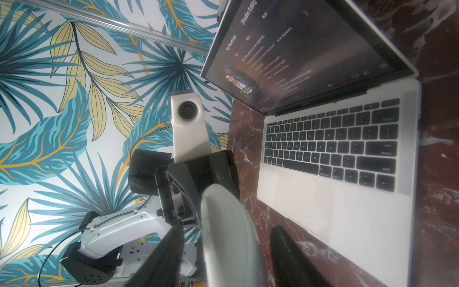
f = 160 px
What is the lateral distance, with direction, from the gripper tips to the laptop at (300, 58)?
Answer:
99 mm right
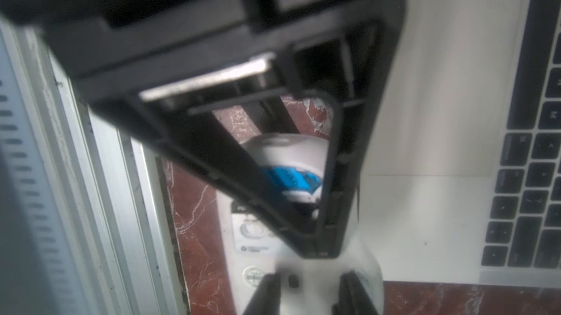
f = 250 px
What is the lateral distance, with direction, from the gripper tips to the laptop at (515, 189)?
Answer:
143 mm right
